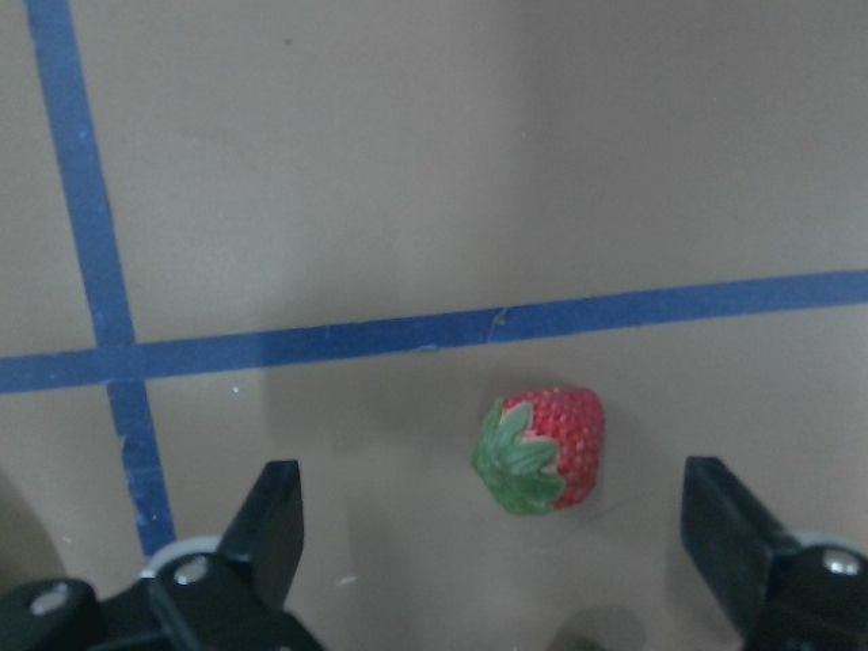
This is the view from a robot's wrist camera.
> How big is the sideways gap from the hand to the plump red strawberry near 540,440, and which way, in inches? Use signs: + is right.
+0.5
